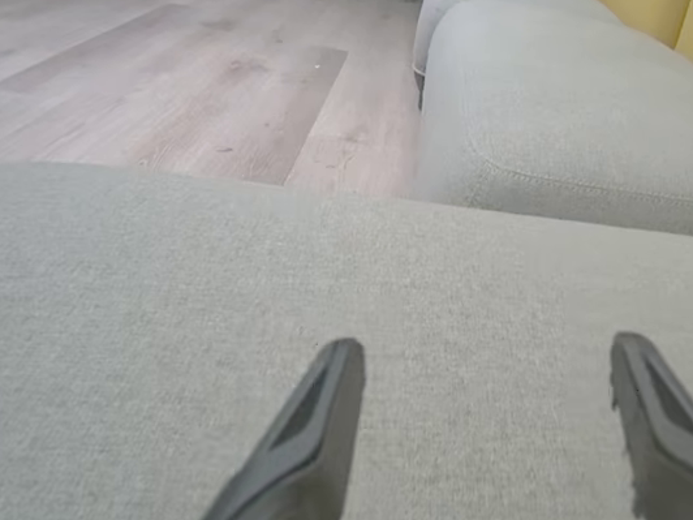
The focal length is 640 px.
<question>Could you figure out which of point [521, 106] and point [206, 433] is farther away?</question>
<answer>point [521, 106]</answer>
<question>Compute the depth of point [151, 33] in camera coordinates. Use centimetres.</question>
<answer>227.3cm</answer>
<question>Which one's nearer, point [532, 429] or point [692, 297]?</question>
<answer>point [532, 429]</answer>
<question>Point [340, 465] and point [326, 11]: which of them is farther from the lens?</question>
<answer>point [326, 11]</answer>
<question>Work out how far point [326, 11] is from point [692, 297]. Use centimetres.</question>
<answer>293.9cm</answer>
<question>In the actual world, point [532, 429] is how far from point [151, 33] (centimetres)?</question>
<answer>228.0cm</answer>
